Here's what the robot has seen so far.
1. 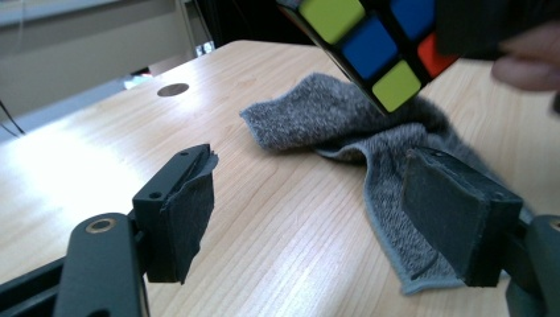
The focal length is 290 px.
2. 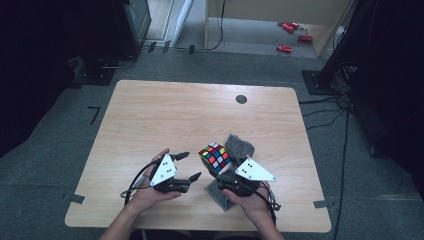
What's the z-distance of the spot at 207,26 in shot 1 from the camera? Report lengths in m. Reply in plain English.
I'd estimate 1.491 meters.
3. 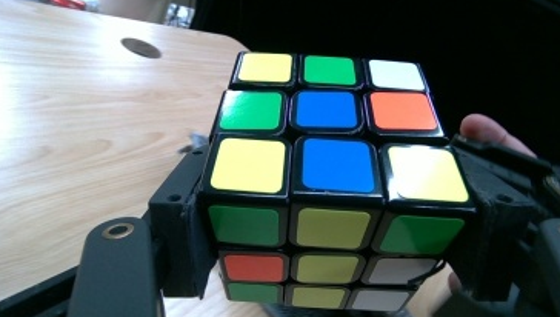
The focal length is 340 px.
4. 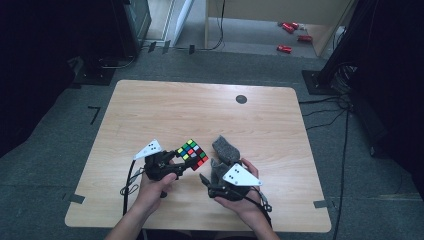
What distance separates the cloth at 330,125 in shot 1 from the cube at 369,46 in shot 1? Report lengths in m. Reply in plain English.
About 0.166 meters apart.
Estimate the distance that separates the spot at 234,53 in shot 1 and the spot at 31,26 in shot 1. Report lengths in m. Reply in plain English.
Looks like 1.171 meters.
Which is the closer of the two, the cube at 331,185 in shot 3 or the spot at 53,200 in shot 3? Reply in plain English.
The cube at 331,185 in shot 3 is the nearer one.
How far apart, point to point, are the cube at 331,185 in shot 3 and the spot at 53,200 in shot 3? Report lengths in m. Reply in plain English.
About 0.199 meters.
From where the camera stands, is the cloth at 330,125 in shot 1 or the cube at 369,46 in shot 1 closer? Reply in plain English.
The cube is closer.
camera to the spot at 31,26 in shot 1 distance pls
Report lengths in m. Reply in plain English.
Estimated at 1.175 meters.
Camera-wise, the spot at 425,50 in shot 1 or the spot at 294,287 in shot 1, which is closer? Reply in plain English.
The spot at 425,50 in shot 1 is nearer the lens.
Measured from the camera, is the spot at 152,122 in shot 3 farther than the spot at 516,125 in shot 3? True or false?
False.
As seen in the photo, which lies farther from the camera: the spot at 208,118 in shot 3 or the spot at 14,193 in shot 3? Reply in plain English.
Farther: the spot at 208,118 in shot 3
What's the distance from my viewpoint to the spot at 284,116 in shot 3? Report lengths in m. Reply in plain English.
Estimated at 0.090 meters.
